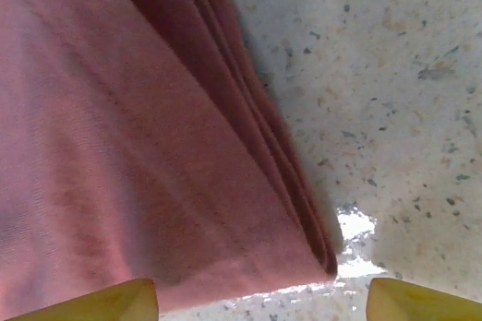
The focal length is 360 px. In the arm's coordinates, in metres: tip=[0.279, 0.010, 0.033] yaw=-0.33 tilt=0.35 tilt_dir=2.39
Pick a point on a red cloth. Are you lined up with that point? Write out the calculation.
Red cloth: at (126, 152)
Going straight down, the gripper lands at: (270, 278)
Offset right in the image ≈ -0.040 m
Offset up in the image ≈ 0.035 m
Image right, in the arm's axes = (cos(yaw), sin(yaw)) = (cos(-0.33), sin(-0.33)) = (0.946, -0.324)
Image up, in the arm's axes = (-sin(yaw), cos(yaw)) = (0.324, 0.946)
Move = offset right × image right + offset up × image up = -0.040 × (0.946, -0.324) + 0.035 × (0.324, 0.946) = (-0.026, 0.046) m
New position = tip + move = (0.279, 0.010) + (-0.026, 0.046) = (0.253, 0.056) m
Distance to move = √((-0.026)² + 0.046²) = 0.053 m
Lined up (within 0.02 m)? 0.053 ≥ 0.02, so no
